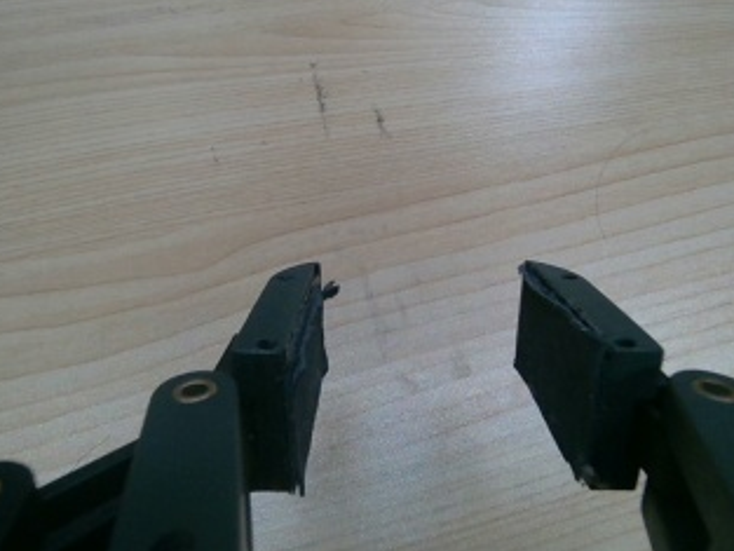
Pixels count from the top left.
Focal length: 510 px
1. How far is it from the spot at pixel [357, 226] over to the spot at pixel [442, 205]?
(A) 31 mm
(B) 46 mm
(A)
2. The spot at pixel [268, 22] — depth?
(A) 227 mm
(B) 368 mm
(A)
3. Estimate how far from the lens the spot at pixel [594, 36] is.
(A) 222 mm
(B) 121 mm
(A)
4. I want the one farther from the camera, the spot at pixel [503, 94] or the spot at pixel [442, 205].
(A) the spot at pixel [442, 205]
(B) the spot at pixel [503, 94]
(B)
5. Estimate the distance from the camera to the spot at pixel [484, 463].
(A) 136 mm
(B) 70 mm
(A)
